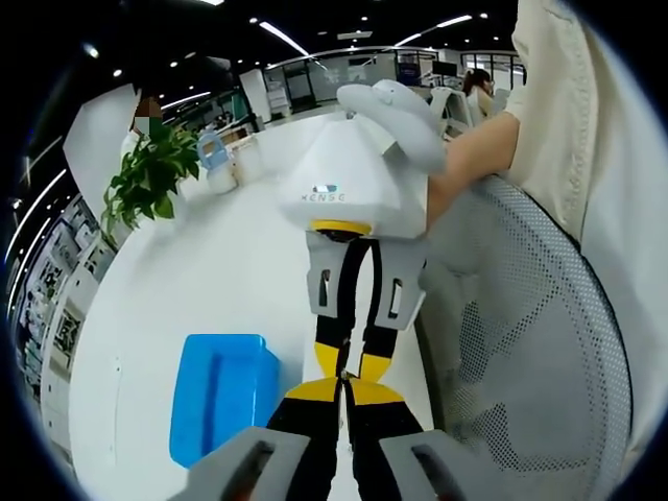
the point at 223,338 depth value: 8.4 inches
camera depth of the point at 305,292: 11.7 inches
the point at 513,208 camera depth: 6.1 inches
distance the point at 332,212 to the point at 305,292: 9.0 inches
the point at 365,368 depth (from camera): 5.7 inches
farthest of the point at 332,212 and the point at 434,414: The point at 434,414
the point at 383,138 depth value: 2.8 inches
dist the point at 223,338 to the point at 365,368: 6.6 inches
